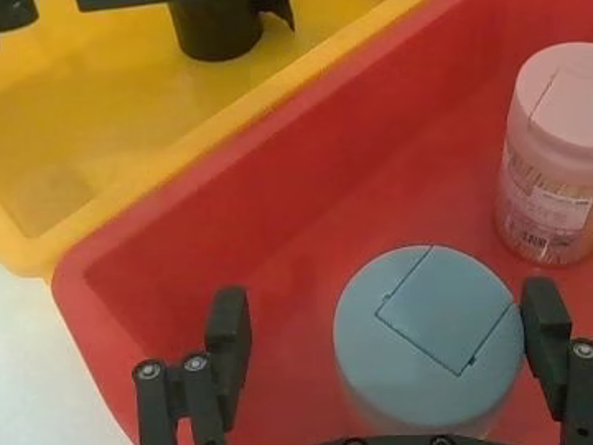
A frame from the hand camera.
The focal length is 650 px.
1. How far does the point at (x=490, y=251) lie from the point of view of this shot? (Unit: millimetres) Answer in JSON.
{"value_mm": 267}
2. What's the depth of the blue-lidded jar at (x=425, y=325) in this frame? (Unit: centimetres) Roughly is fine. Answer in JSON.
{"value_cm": 16}
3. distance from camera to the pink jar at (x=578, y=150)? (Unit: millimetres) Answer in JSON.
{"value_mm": 197}
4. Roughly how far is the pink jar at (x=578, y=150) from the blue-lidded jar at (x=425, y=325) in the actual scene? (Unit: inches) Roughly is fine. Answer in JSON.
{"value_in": 3}
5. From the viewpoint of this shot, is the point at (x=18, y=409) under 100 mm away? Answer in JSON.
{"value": false}
